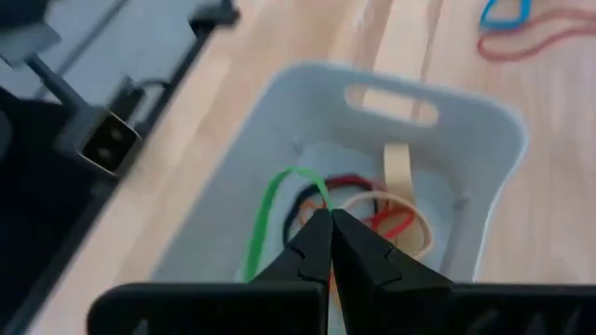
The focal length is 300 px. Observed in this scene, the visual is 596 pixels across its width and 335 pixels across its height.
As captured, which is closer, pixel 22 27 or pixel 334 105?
pixel 334 105

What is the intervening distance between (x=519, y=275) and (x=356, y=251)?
16.9cm

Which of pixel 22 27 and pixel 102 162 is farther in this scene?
pixel 22 27

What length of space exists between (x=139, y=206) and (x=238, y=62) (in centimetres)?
17.0

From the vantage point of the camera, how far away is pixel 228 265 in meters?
0.202

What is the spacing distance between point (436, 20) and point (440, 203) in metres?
0.193

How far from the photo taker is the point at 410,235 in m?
0.180

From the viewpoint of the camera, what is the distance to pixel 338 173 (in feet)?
0.752

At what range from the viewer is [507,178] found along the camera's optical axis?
14.4 cm

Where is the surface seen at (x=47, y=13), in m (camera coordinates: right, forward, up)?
(-0.440, 0.527, 0.272)

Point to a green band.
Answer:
[270, 219]

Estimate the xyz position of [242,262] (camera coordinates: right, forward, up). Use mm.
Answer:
(-40, 214, -67)

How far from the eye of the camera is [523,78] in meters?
0.246

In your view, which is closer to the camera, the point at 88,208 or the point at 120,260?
the point at 120,260

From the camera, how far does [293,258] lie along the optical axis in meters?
0.069

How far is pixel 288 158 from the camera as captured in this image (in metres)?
0.230

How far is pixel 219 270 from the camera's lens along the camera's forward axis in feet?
0.633

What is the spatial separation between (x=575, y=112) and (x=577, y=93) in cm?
1.9
